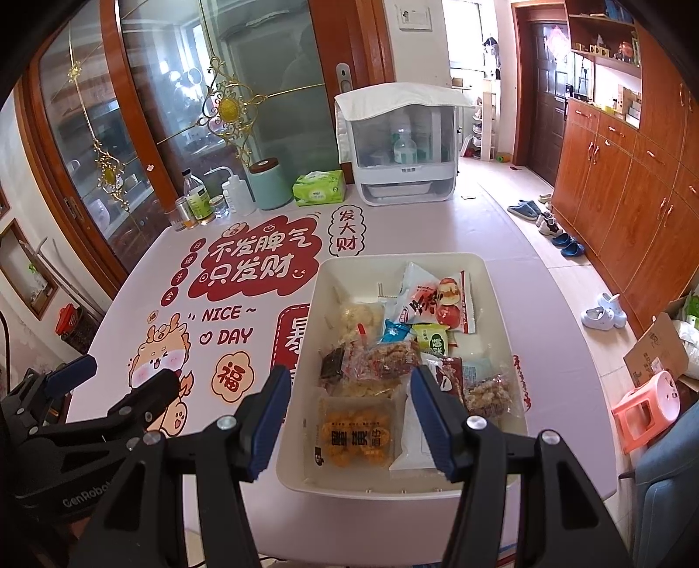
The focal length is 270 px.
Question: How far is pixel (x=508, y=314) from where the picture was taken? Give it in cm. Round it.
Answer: 37

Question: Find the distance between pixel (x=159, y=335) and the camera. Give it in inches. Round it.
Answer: 18

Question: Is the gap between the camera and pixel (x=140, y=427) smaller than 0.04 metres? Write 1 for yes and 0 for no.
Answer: 0

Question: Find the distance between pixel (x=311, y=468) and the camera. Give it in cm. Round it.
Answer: 25

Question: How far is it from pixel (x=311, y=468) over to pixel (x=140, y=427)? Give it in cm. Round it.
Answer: 22

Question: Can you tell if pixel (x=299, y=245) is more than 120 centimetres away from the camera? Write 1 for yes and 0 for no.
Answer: 0

